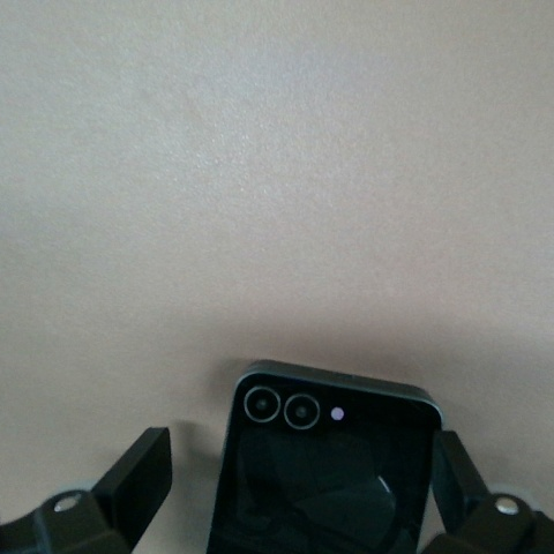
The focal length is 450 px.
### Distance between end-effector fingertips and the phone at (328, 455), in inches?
0.6 in

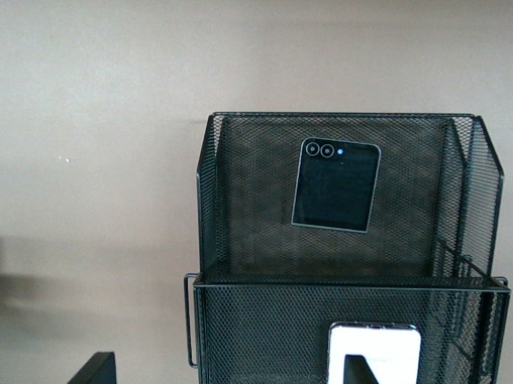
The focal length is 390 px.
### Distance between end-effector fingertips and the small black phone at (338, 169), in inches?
9.2 in

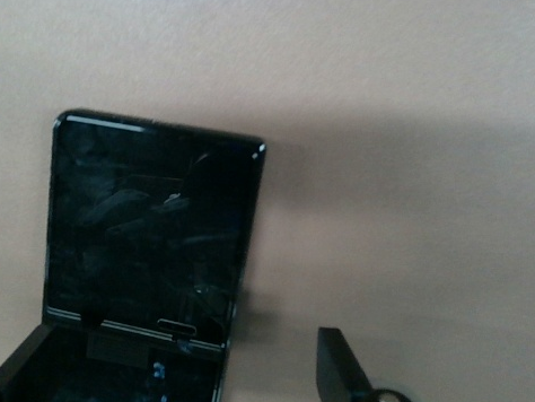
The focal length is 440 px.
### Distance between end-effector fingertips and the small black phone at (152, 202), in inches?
2.2 in

